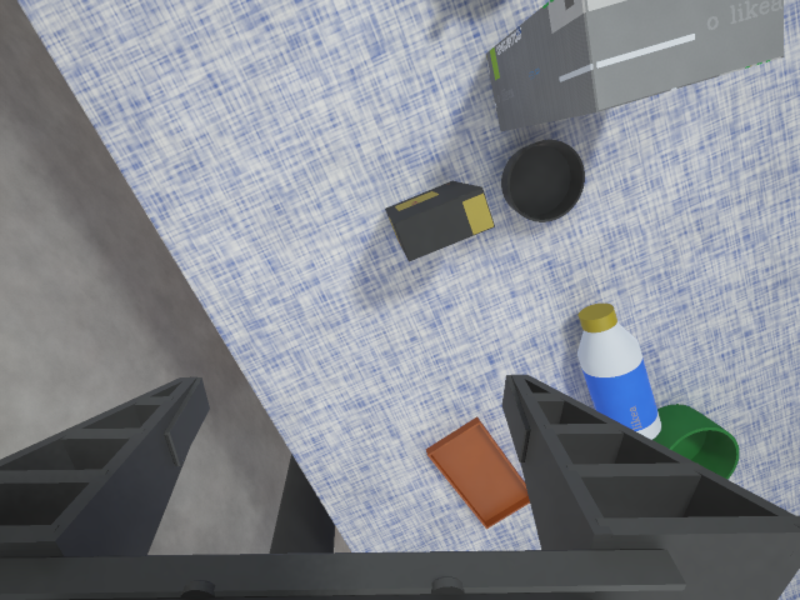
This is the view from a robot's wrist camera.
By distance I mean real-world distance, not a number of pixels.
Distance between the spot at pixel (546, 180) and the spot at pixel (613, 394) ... 197 mm
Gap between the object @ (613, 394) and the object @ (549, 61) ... 166 mm
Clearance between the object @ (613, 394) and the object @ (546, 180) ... 91 mm
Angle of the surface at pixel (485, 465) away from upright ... 90°
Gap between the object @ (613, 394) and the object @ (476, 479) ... 94 mm
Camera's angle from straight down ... 18°
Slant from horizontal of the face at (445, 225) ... 0°
